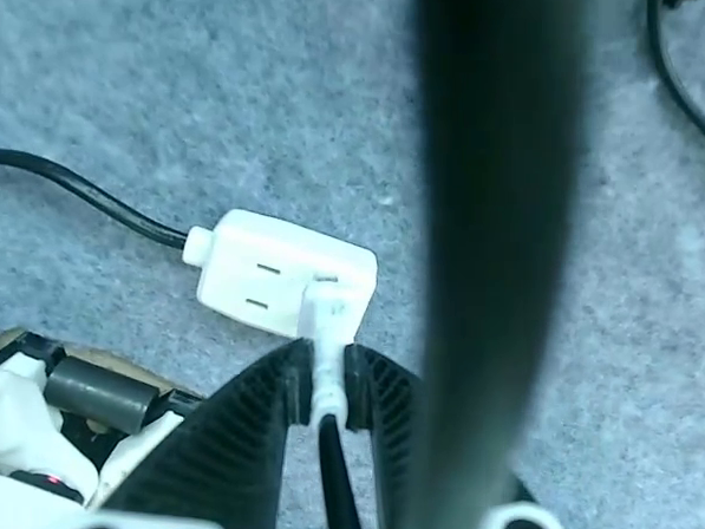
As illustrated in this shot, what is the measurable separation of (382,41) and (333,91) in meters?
0.018

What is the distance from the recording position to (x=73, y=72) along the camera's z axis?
0.493ft

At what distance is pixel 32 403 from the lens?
17.4 cm

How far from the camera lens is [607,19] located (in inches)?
5.44

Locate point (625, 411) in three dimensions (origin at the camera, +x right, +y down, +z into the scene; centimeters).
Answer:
(9.7, 5.2, 18.8)

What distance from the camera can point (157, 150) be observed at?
158 mm

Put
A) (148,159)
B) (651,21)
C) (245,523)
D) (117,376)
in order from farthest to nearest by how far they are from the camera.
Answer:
1. (117,376)
2. (148,159)
3. (651,21)
4. (245,523)

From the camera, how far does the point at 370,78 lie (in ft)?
0.483

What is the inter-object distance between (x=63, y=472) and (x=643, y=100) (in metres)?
0.207

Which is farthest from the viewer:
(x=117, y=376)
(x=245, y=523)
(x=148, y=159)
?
(x=117, y=376)

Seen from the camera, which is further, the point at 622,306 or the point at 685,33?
the point at 622,306

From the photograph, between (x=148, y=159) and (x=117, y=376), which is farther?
(x=117, y=376)

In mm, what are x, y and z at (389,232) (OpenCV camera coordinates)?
(11, -10, 165)

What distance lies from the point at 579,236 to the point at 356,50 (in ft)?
0.284

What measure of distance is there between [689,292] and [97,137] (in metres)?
0.187

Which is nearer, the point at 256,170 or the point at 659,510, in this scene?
the point at 256,170

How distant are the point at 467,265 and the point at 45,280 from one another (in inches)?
5.42

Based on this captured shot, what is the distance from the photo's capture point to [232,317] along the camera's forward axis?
0.163 m

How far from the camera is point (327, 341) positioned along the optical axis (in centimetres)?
13.3

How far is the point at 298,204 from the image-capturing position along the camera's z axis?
6.43 inches

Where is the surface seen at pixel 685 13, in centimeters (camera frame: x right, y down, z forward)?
(8.7, -6.6, 13.7)

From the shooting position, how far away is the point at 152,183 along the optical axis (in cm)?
16.3

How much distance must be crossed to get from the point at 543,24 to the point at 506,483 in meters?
0.115
